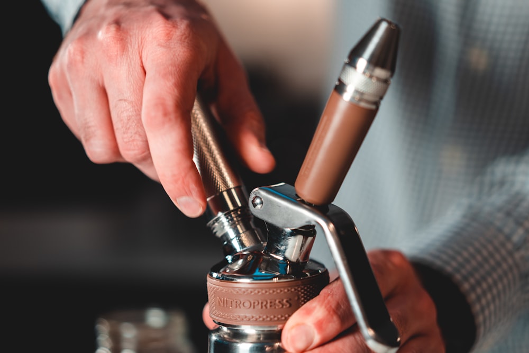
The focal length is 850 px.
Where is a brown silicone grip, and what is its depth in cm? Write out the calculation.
Pixel: (260, 300)
Opposite edges: (209, 306), (328, 282)
Size in pixels = sqrt((328 - 209)^2 + (306 - 282)^2) = 121 px
Actual size: about 6.3 cm
Depth = focal length * actual size / size in pixels = 850 * 6.3 / 121 = 44.3 cm
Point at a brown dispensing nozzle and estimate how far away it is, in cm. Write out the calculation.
Pixel: (348, 114)
Opposite edges: (308, 202), (391, 21)
Size in pixels = sqrt((391 - 308)^2 + (202 - 21)^2) = 199 px
Actual size: about 9.4 cm
Depth = focal length * actual size / size in pixels = 850 * 9.4 / 199 = 40.2 cm
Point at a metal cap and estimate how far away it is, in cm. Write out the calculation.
Pixel: (371, 65)
Opposite edges: (354, 101), (390, 21)
Size in pixels = sqrt((390 - 354)^2 + (101 - 21)^2) = 88 px
Actual size: about 4.0 cm
Depth = focal length * actual size / size in pixels = 850 * 4.0 / 88 = 38.6 cm
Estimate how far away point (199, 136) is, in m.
0.491
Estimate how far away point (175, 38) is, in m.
0.495
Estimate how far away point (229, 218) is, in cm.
47.9
